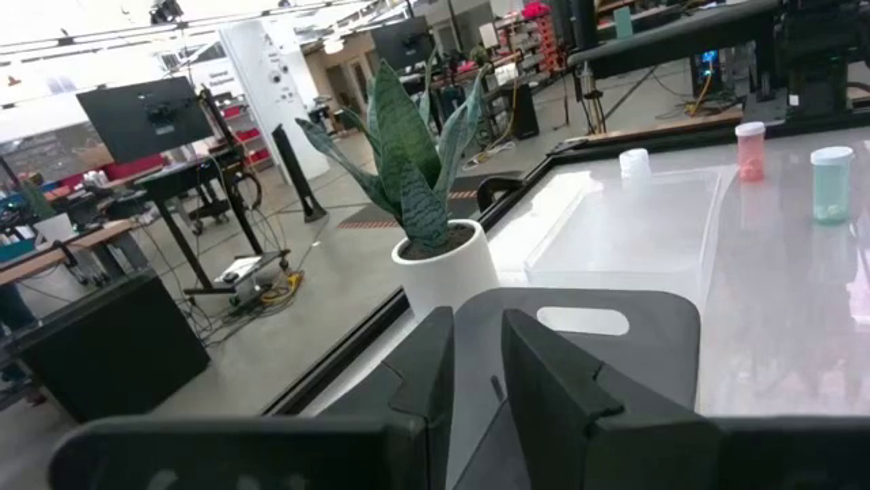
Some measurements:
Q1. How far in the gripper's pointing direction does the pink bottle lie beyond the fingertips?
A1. 32.4cm

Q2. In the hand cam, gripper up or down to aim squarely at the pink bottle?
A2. up

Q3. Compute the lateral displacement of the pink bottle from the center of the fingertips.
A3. 27.9cm to the right

